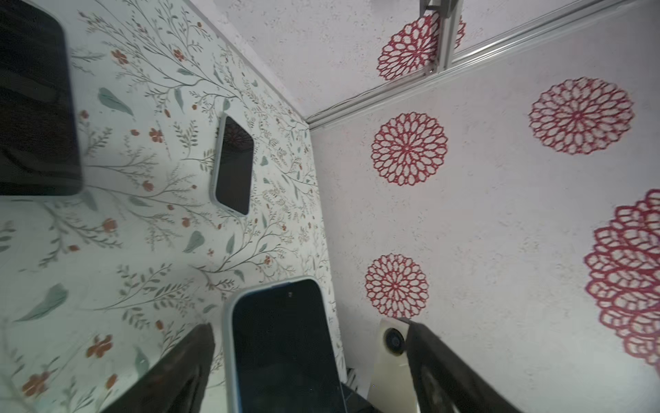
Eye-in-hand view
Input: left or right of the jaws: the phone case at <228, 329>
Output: left
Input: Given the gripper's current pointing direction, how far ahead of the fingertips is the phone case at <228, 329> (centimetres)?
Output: approximately 2.2 cm
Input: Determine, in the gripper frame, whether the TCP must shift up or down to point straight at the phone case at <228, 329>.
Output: down
